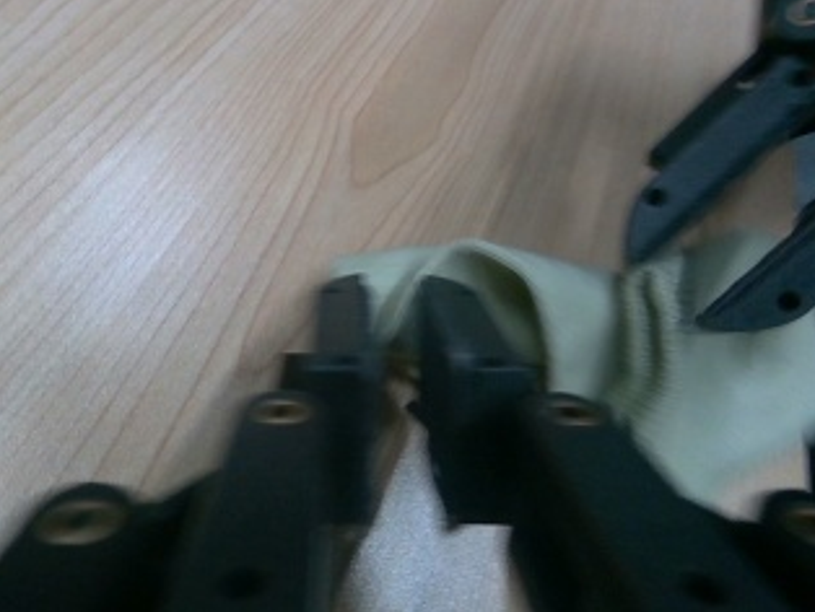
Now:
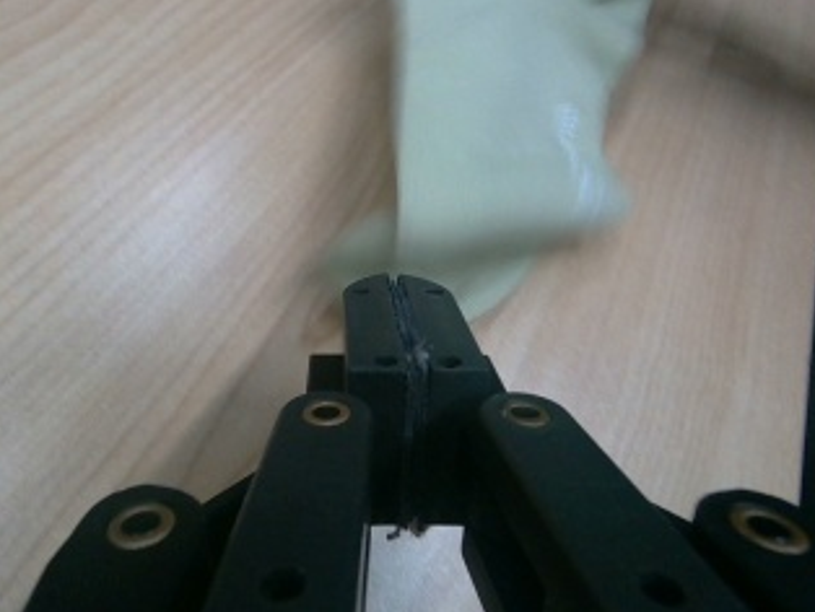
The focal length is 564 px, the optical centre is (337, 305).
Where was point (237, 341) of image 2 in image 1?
[161, 386]
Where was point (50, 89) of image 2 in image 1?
out of view
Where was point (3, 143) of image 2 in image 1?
out of view
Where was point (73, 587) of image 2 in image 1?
on the gripper
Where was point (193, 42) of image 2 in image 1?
[89, 39]
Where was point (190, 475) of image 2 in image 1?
hidden
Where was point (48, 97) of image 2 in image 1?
out of view
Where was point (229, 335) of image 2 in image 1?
[151, 381]
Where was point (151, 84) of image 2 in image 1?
[41, 91]
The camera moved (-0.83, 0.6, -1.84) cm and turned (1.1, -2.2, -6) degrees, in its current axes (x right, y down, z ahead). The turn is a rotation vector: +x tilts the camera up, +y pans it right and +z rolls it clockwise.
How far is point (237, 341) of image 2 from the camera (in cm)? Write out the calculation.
Match in image 1: (161, 386)
Lens distortion: small
Corrected for the turn = (161, 386) rotated by (-1.1, 2.2, 6) degrees = (176, 378)
Disparity in x = 176 - 237 = -61 px
Pixels from centre = 176 - 337 = -161 px
Depth = (focal length × move right - pixels from centre × move ahead) / disparity = (564 × (-0.83) - (-161) × (-1.84)) / (-61) = (-468.12 - 296.24) / (-61) = -764.36 / (-61) = 12.5 cm
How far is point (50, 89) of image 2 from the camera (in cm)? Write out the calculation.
Match in image 1: out of view, so can't triangulate
Estimated depth ≈ 14.5 cm
